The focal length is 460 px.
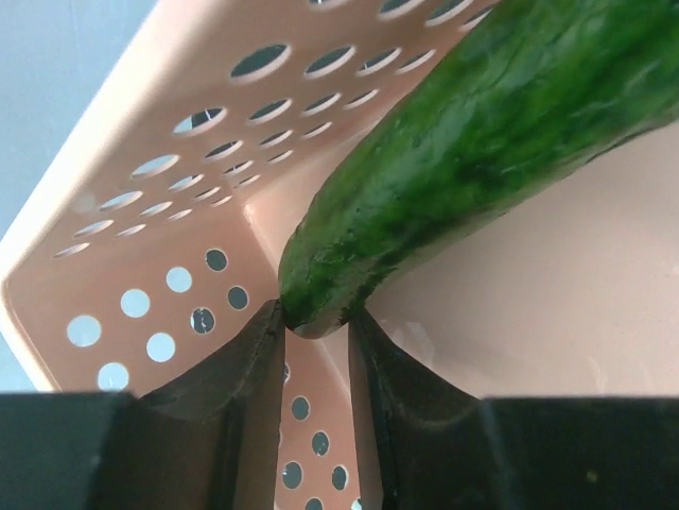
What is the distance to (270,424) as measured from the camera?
0.338ft

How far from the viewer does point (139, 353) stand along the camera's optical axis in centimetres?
12.5

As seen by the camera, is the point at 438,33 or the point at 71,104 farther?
the point at 71,104

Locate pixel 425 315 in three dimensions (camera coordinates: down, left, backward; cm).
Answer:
(1.8, -2.6, -13.9)

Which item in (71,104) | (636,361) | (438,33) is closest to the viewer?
(438,33)

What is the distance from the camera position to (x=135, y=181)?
0.089 m

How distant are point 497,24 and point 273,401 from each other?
89 mm

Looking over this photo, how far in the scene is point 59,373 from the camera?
110 millimetres

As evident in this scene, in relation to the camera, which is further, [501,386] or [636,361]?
[501,386]

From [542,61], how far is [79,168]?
7.3cm

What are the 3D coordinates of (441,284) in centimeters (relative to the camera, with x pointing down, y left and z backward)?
(0.8, -2.9, -13.2)

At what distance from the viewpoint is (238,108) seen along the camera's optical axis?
81 mm

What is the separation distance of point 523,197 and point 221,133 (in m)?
0.056

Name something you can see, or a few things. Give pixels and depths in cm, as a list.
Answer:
- slim green cucumber (519, 139): 6.8 cm

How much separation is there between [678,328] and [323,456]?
0.109m

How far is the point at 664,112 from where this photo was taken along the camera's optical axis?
62 millimetres

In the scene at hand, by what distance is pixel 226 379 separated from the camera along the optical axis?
0.083 m

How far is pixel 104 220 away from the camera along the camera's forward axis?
10.1cm
